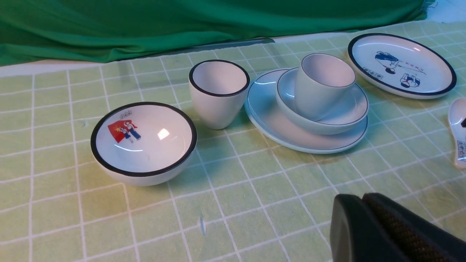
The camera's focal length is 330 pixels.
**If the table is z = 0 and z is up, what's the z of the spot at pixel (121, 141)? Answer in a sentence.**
Its height is 1.9 centimetres.

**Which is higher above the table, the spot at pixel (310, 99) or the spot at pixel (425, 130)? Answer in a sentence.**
The spot at pixel (310, 99) is higher.

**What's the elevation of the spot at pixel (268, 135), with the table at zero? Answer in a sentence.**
Its height is 1.8 centimetres.

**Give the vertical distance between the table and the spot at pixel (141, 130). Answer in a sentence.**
Its height is 2.0 centimetres.

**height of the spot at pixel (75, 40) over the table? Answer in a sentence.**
Its height is 2.5 centimetres.

